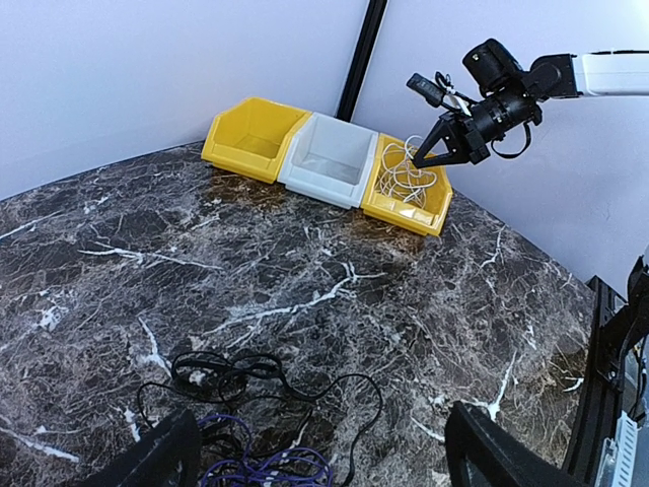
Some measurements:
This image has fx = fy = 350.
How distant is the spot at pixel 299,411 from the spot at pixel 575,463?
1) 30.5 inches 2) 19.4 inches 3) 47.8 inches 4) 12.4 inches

4) 12.4 inches

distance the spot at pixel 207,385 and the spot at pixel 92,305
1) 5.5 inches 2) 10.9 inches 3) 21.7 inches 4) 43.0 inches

1) 5.5 inches

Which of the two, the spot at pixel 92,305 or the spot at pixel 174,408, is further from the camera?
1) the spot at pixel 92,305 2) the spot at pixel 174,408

1) the spot at pixel 92,305

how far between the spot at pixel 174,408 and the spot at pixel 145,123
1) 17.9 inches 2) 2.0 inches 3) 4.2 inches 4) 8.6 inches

1) 17.9 inches

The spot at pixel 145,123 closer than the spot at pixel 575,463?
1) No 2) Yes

1) No

